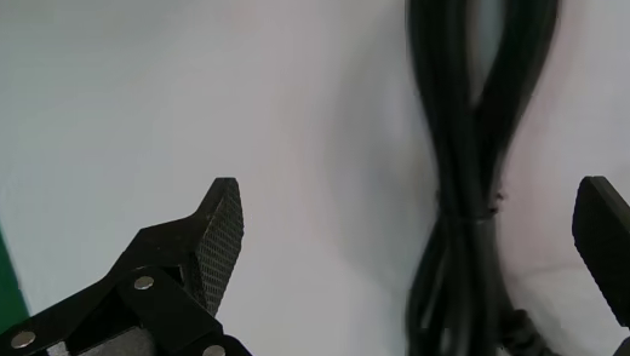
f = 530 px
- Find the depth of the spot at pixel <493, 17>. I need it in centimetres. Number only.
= 17.7
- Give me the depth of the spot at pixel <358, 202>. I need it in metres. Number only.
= 0.231
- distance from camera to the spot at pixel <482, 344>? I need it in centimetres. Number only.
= 19.8
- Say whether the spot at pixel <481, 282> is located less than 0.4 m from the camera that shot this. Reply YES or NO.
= YES
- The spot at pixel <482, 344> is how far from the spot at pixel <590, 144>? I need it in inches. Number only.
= 3.4
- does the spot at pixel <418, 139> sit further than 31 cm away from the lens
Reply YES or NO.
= NO
